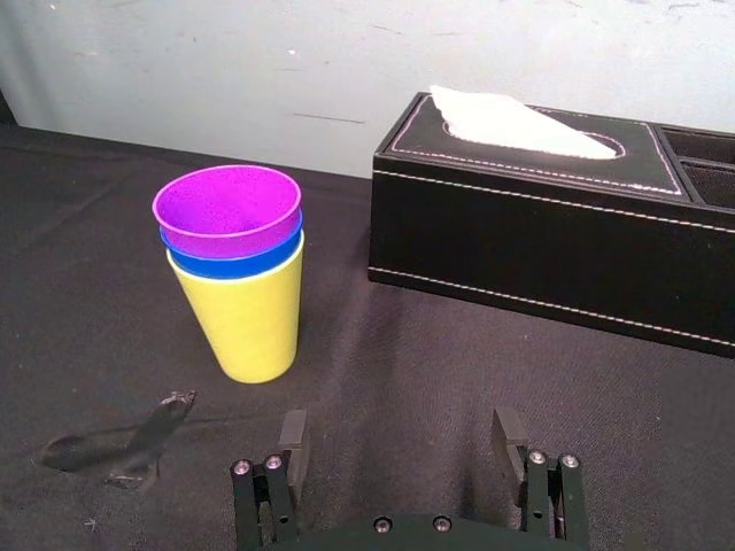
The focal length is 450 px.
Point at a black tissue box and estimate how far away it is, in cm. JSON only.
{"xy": [618, 246], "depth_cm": 25.1}
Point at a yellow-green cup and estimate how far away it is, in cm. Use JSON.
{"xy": [248, 315], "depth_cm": 21.0}
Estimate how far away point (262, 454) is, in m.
0.219
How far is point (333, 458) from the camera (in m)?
0.219
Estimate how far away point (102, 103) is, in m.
0.781
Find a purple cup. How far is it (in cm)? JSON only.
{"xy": [233, 211], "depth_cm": 23.1}
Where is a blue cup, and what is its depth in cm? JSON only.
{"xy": [215, 269], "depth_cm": 18.8}
